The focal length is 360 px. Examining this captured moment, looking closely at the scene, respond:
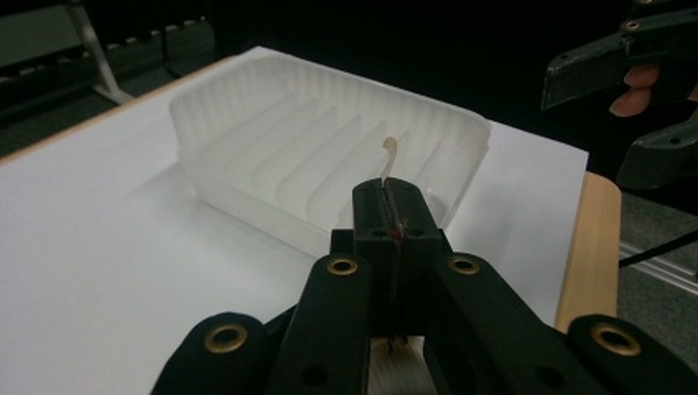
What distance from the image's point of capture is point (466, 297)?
0.06 m

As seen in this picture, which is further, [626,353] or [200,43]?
[200,43]

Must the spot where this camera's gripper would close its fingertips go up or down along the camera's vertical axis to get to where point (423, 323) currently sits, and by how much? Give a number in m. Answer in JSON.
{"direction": "down", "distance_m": 0.022}

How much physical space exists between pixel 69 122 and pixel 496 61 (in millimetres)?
1681

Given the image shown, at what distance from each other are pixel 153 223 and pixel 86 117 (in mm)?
1613

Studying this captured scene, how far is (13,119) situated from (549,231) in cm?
201.5

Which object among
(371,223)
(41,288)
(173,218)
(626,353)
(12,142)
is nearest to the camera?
(626,353)

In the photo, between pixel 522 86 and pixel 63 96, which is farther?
pixel 63 96

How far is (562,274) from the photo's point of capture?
0.29 m

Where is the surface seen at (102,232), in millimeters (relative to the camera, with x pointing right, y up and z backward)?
(-206, -29, -297)

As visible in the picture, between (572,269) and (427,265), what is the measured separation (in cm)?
29.7

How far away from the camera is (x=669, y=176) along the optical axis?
0.13m

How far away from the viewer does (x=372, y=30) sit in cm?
121.0

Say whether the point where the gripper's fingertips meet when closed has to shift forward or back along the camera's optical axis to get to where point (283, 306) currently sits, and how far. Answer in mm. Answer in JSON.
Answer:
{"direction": "forward", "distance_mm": 145}

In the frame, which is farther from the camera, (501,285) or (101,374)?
(101,374)

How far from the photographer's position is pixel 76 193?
328 millimetres

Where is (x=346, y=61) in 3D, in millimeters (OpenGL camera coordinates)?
(-11, 521, -1364)

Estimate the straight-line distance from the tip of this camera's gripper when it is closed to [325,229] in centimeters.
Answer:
13.3

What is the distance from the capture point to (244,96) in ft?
1.14

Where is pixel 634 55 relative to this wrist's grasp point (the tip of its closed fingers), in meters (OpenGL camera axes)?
(0.125, 0.075, -0.054)

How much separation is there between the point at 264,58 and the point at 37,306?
0.894 ft

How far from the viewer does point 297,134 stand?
308mm

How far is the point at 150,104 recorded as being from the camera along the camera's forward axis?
44.5 centimetres

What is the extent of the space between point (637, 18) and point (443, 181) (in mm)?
184

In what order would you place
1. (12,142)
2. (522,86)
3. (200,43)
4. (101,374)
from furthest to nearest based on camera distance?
(200,43) > (12,142) > (522,86) > (101,374)

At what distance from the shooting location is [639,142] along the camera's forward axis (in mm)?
128

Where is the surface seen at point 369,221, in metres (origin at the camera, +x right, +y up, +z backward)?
(0.005, -0.006, -0.087)
